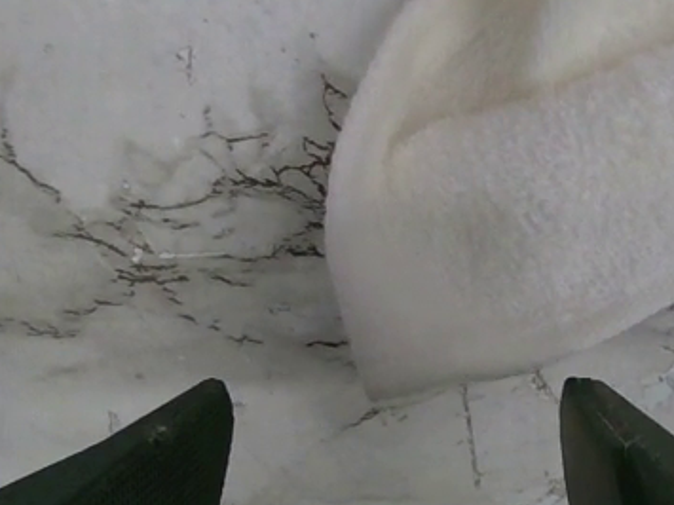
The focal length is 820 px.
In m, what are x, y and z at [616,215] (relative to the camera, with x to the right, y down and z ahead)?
(0.048, -0.006, 0.137)

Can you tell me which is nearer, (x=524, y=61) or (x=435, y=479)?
(x=524, y=61)

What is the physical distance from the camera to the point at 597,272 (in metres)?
0.139

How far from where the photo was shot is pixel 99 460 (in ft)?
0.341

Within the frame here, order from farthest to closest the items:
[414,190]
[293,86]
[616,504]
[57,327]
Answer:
[57,327]
[293,86]
[414,190]
[616,504]

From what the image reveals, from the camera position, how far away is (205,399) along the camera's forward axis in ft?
0.441

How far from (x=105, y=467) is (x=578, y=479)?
7.2 cm

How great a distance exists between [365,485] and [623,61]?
0.116 meters

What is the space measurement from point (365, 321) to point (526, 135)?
46mm

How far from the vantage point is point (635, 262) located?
139 millimetres

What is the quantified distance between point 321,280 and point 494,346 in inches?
1.92

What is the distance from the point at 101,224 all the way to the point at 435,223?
0.249ft

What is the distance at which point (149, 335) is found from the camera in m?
0.189

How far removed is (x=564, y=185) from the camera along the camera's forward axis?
136 mm

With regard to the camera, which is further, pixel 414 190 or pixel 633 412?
pixel 414 190

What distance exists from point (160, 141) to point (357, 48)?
1.75 inches

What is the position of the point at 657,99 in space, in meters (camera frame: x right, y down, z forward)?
(0.053, -0.025, 0.132)

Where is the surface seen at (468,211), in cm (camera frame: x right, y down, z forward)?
(2.3, -0.7, 14.2)

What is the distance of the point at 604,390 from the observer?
0.131 meters

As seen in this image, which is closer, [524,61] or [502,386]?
[524,61]

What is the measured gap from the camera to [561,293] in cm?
14.0

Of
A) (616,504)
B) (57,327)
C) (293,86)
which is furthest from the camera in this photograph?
(57,327)

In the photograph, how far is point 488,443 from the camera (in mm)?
193
